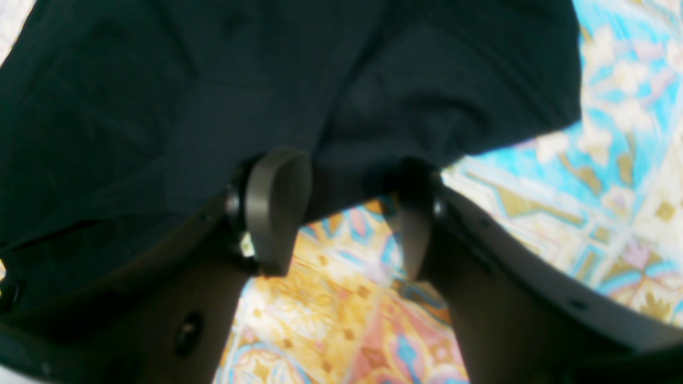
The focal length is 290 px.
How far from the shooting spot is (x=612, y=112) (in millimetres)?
131

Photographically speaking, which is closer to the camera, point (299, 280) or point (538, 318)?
point (538, 318)

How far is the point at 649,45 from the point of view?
124mm

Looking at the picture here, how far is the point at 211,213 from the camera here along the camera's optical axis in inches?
3.33

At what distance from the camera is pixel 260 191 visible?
3.40 inches

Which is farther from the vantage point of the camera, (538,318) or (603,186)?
(603,186)

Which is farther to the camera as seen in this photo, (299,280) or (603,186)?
(299,280)

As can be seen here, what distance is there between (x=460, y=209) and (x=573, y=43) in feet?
0.38

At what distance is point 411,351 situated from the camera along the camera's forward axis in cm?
17.7

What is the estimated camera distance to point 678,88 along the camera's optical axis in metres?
0.12

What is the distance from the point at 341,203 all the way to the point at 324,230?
0.03m

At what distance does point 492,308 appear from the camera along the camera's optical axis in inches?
2.70

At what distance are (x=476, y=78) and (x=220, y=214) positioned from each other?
123mm

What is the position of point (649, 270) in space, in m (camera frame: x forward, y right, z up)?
(0.131, 0.141, -0.036)

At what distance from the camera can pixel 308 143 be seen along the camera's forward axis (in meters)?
0.17

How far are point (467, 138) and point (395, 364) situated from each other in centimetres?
14.2

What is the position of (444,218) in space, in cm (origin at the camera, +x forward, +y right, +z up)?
(8.6, 3.0, -0.8)
